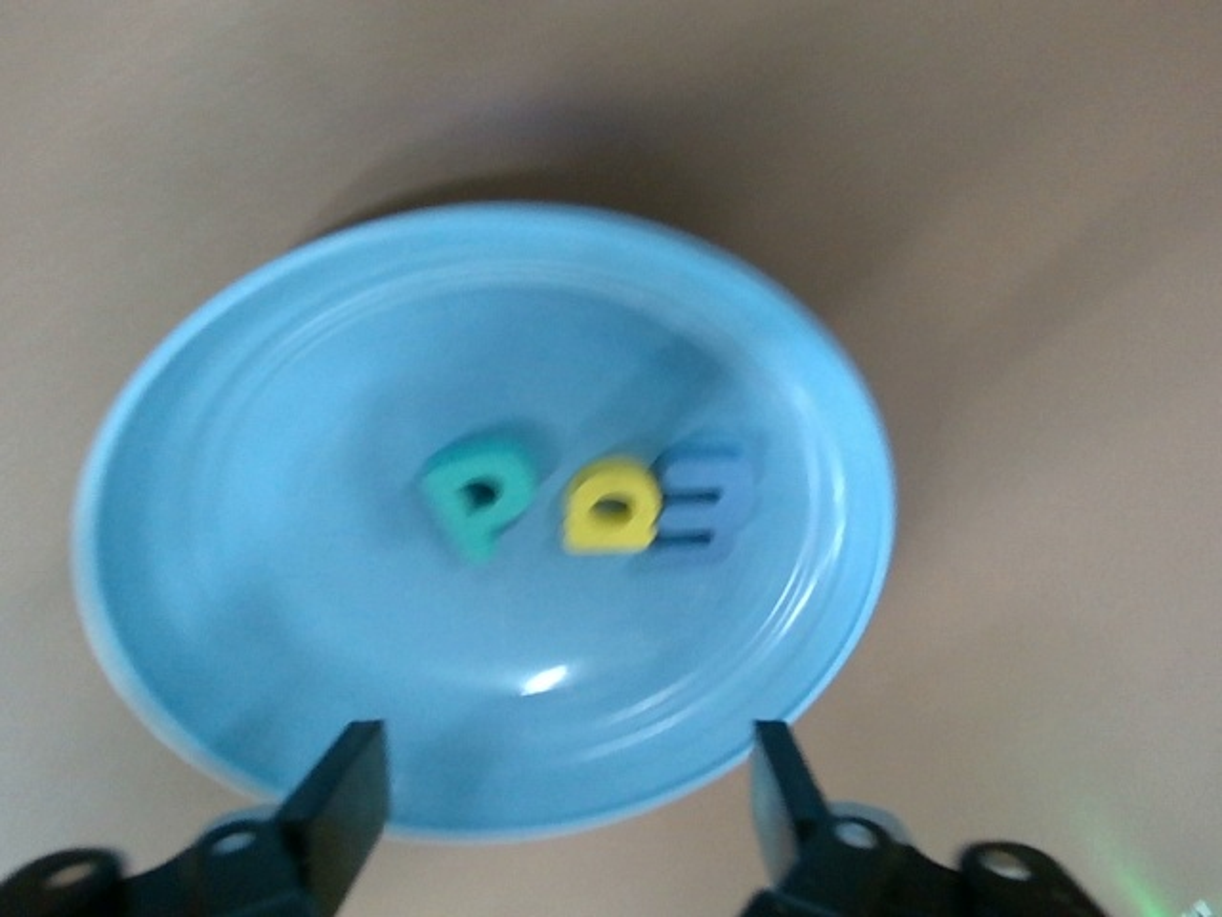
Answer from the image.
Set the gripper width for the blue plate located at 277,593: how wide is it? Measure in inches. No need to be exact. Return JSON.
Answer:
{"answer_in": 7}
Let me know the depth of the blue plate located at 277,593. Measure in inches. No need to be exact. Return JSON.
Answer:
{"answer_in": 8}
